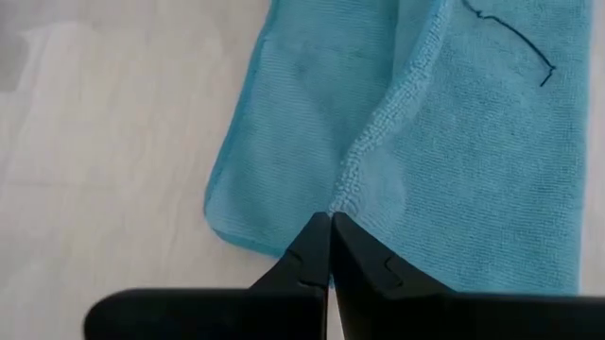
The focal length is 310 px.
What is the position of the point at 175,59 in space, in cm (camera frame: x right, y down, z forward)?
(-8.7, -7.5, 20.4)

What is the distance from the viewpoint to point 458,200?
0.175 metres

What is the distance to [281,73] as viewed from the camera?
19.8 centimetres

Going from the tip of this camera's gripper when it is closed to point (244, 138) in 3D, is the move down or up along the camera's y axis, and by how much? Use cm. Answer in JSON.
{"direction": "up", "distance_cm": 3.9}

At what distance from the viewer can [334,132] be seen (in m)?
0.187

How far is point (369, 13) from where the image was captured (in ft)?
0.683

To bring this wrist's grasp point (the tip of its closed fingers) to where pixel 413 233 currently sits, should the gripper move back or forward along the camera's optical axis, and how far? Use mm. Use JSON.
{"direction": "forward", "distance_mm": 61}

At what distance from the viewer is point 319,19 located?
207 millimetres

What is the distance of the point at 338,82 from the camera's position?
0.642ft

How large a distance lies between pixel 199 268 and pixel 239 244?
0.027 meters

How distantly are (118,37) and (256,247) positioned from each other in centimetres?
17.2

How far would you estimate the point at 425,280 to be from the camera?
0.201ft

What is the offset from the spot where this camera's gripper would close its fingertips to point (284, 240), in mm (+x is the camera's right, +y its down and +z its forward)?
(-22, 21, 64)

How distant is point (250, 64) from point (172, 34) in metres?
0.060

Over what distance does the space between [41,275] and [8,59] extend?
0.476 ft

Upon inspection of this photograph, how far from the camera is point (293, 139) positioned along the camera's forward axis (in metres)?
0.187

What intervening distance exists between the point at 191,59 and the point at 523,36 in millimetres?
223

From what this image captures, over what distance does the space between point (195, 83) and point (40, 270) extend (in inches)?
5.60

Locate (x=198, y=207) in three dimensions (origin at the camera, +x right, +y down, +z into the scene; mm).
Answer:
(-64, 22, 182)

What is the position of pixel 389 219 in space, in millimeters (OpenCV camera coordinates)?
(47, 27, 168)

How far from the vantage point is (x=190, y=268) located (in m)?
0.174

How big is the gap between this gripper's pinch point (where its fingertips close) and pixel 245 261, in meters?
0.087
